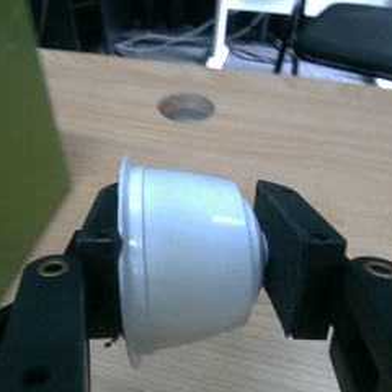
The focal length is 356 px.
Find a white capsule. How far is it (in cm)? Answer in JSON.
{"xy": [185, 252], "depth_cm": 7.6}
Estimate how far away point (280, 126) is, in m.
0.295
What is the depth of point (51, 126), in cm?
20.3
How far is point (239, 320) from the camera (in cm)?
8.2
